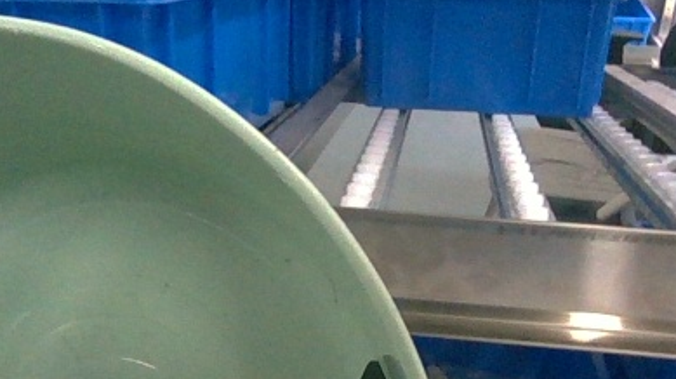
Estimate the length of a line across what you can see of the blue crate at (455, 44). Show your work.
Actual size ≈ 32.1 cm
Edge pixels: (359, 40), (608, 51)
Apparent size = √((608 − 359)² + (51 − 40)²) = 249 px
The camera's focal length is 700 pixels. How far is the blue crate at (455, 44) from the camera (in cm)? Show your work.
Depth = focal length × actual size / apparent size = 700 × 32.1 / 249 = 90.2 cm
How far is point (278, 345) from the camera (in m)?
0.100
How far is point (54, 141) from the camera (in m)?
0.094
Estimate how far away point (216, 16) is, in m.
0.600
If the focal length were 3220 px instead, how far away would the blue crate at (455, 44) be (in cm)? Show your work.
Depth = focal length × actual size / apparent size = 3220 × 32.1 / 249 = 415.1 cm
